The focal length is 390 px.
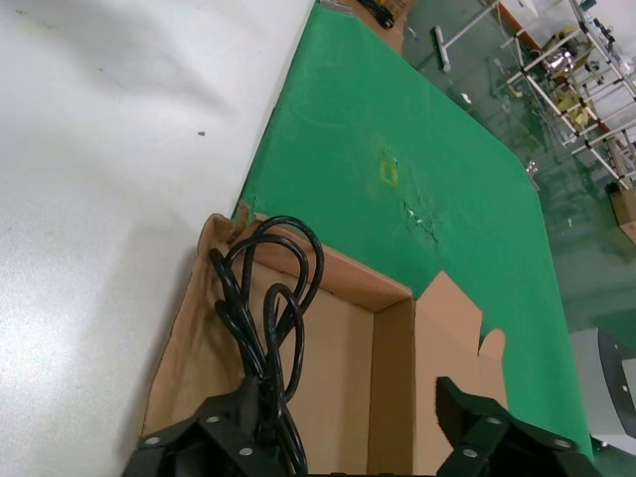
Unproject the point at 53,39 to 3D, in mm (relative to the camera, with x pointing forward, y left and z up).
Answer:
(329, 228, 172)

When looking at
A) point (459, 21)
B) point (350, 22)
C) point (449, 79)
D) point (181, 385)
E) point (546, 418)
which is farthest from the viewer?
point (459, 21)

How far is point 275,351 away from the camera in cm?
25.3

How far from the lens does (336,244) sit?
41.8 centimetres

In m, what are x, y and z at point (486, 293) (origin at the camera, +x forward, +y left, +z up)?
(0.554, -0.237, -0.075)

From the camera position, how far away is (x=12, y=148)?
0.907ft

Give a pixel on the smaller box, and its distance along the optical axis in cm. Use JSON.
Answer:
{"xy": [339, 359], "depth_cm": 35.9}

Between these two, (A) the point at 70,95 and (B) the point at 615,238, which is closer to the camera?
(A) the point at 70,95

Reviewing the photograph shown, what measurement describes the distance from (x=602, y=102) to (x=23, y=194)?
498.8 cm

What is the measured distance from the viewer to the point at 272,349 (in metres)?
0.25

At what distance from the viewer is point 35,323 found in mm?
243

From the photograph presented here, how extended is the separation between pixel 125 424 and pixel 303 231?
0.18 m

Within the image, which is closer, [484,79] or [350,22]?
[350,22]

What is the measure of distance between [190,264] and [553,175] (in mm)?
3789

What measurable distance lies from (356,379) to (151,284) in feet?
0.65

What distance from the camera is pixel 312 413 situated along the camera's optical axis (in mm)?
322

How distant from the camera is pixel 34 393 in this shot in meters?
0.23

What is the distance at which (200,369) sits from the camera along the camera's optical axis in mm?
281
